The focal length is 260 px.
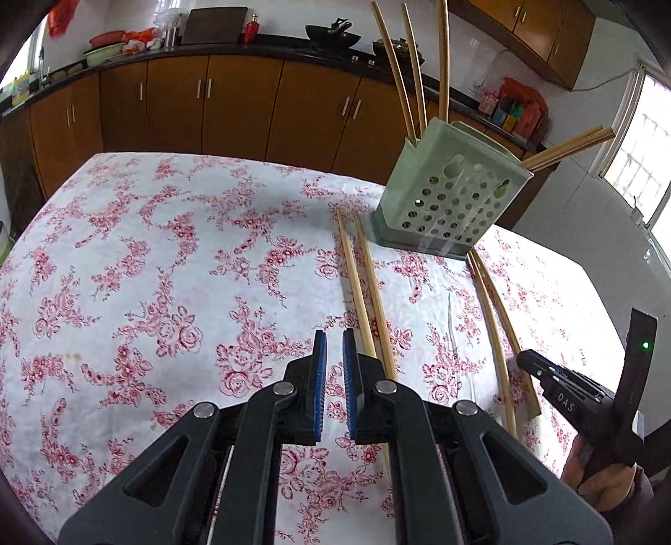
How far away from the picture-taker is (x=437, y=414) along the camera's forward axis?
0.231 feet

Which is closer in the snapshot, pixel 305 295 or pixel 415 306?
pixel 305 295

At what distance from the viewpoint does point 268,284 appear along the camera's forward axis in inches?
7.72

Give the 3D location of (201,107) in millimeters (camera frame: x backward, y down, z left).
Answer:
(-990, -837, 679)

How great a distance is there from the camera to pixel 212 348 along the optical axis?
0.492 feet

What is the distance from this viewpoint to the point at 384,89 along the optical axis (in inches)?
40.00

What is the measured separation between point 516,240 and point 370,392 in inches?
19.16

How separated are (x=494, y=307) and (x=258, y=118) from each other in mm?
1299

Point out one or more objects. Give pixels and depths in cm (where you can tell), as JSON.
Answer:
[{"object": "pale green perforated utensil holder", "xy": [453, 196], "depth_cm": 22.2}, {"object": "window", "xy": [641, 159]}]

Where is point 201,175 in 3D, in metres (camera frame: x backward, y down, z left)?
(-0.259, -0.113, 0.155)

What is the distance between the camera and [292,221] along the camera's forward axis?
25.0cm

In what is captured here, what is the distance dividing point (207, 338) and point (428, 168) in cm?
21.5

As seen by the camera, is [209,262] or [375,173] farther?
[375,173]

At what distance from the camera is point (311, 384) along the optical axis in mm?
82

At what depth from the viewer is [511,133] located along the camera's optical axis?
1.381 meters

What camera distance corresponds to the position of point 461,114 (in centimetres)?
109.5

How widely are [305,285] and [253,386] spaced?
0.090 metres

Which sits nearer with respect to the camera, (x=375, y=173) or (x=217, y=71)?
(x=217, y=71)
